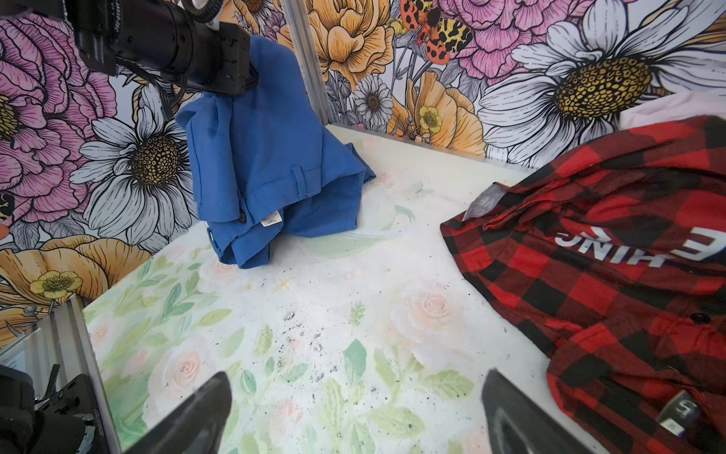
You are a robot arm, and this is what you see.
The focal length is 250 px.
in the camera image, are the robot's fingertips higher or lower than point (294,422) Higher
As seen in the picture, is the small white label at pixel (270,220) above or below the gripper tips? Above
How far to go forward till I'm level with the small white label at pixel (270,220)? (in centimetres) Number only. 30.1
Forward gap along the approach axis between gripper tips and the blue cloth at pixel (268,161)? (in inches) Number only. 12.8
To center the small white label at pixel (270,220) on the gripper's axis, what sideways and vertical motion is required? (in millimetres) left 126, down 65
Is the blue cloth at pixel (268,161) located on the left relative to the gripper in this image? Yes
